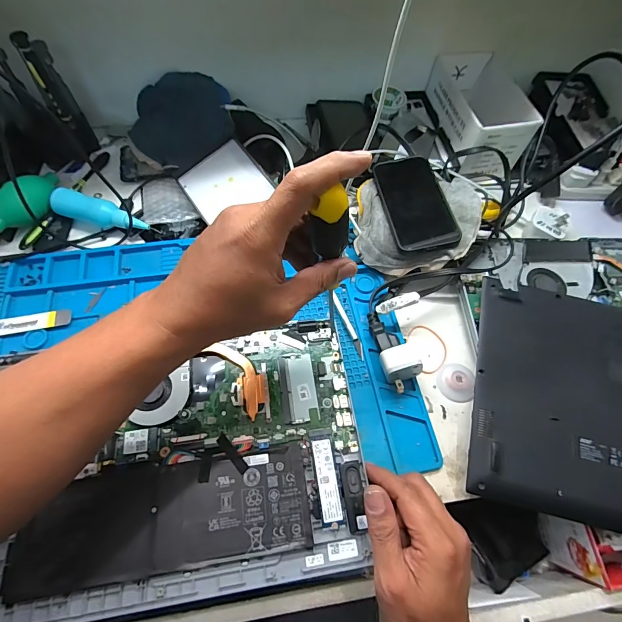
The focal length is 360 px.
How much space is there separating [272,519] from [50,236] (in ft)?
1.413

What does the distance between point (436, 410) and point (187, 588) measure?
0.284 meters

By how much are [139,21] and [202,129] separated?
147mm

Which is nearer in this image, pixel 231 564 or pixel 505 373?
pixel 231 564

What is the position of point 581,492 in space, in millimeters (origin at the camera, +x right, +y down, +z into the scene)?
(256, 171, 340)

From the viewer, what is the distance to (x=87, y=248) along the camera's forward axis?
0.457 m

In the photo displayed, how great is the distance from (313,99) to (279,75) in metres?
0.064

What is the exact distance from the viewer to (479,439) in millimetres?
352

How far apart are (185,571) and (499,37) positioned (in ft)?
2.590

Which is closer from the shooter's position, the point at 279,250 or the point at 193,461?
the point at 279,250

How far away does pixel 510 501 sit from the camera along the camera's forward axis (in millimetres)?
337

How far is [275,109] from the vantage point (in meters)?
0.590

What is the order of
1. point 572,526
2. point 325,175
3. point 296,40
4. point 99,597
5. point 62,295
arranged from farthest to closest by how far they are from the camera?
point 296,40, point 62,295, point 572,526, point 99,597, point 325,175

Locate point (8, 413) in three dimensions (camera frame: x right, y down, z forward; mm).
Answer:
(-182, 62, 217)

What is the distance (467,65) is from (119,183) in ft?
1.868

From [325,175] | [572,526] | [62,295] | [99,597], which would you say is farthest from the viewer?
[62,295]

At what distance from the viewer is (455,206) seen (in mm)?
444

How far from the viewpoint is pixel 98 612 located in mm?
291

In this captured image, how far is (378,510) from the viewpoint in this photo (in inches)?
11.50

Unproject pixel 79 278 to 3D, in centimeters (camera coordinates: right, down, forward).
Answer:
(-27.9, -3.9, 43.4)

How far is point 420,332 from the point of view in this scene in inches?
17.18

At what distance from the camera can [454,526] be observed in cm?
29.7

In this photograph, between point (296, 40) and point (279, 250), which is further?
point (296, 40)
